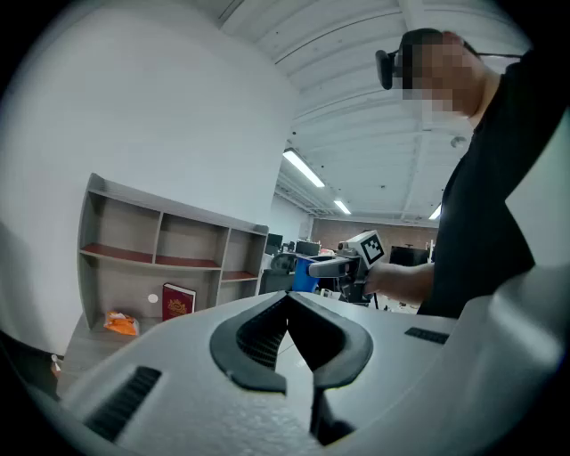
Q1. Give me the range from the camera to the cup seen at 303,274.
A1. 264 mm

Q2. Is the spot at pixel 260,199 farther from the camera than the spot at pixel 212,228? True or false?
A2. true

Q3. How far from the cup seen at 303,274 is the spot at pixel 218,286?
A3. 540 mm

Q4. Between the spot at pixel 173,206 and the spot at pixel 218,286, which is at greater depth?
A4. the spot at pixel 218,286

Q5. From the camera, how far is the spot at pixel 384,133?
A5. 1372 mm

